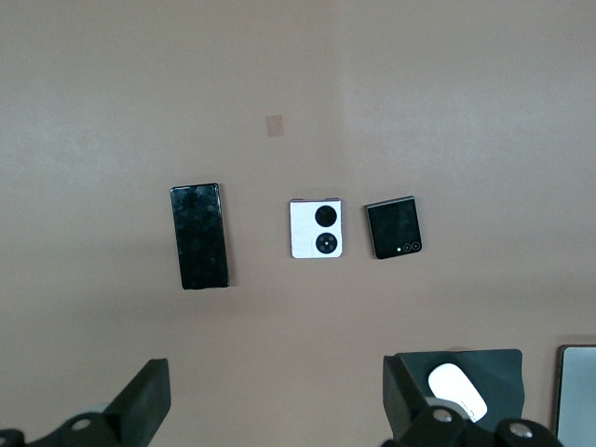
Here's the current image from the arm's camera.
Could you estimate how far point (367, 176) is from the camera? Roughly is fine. about 0.53 metres
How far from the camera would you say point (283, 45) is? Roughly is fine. about 0.51 metres
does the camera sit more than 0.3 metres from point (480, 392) yep
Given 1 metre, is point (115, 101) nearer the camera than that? yep
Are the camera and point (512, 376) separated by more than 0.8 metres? nope
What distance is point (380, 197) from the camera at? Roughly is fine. about 0.54 metres
